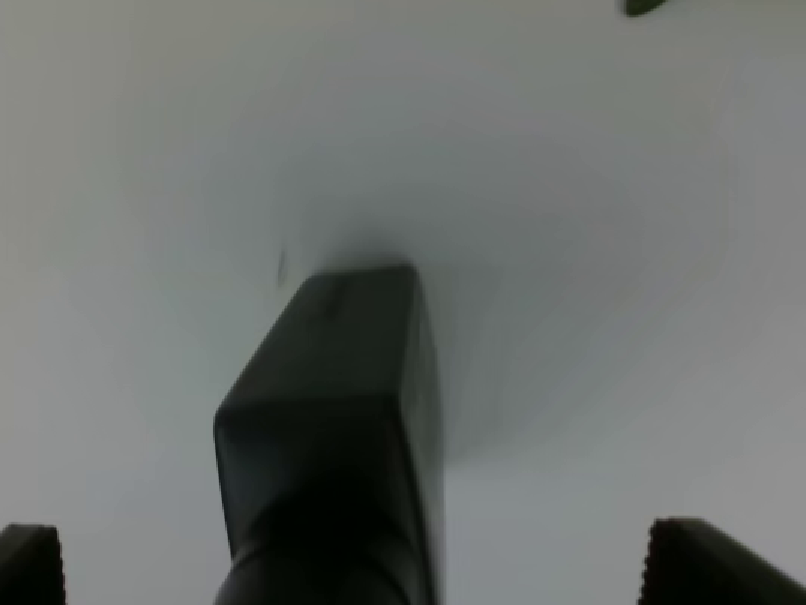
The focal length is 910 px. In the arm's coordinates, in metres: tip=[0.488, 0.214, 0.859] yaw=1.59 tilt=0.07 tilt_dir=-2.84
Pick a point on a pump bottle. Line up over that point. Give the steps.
Pump bottle: at (333, 443)
Where the gripper would land: (359, 466)
Gap right in the picture ≈ -0.004 m
Gap up in the picture ≈ 0.004 m
Picture right, in the arm's axes = (cos(yaw), sin(yaw)) = (cos(1.59), sin(1.59)) = (-0.019, 1.000)
Picture up, in the arm's axes = (-sin(yaw), cos(yaw)) = (-1.000, -0.019)
Move = gap right * picture right + gap up * picture up = -0.004 * (-0.019, 1.000) + 0.004 * (-1.000, -0.019) = (-0.004, -0.004) m
Target = tip + move = (0.488, 0.214) + (-0.004, -0.004) = (0.484, 0.210) m
Distance to move = sqrt((-0.004)^2 + (-0.004)^2) = 0.006 m
Lined up already (within 0.02 m)? 0.006 < 0.02, so yes
